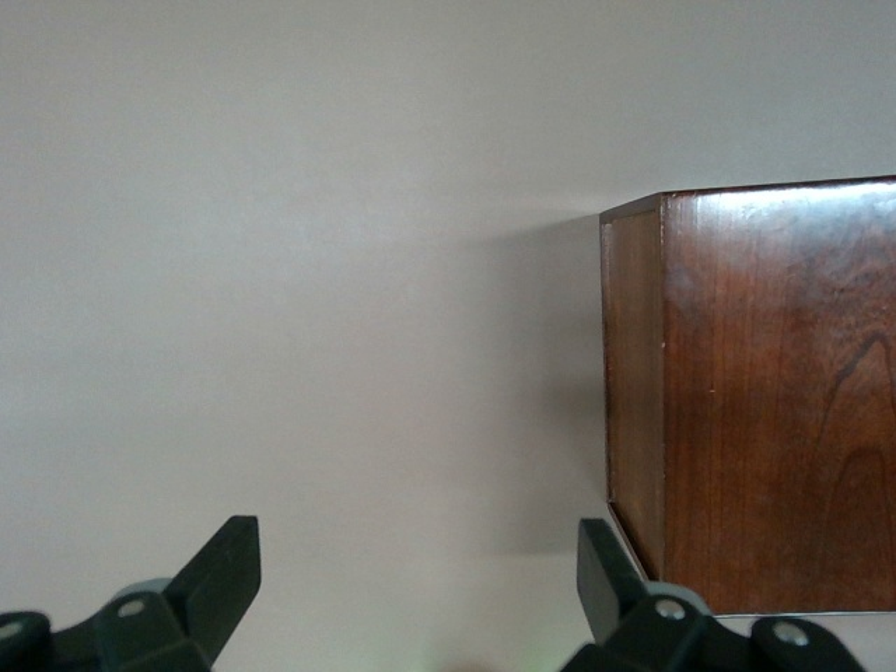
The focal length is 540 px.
<question>The box at (765, 405), left or right of the fingertips, and how much?</question>
<answer>24.9 cm to the right</answer>
<question>What is the depth gap between the gripper fingertips and the box at (765, 405), along the approach direction only?</question>
<answer>24.9 cm</answer>
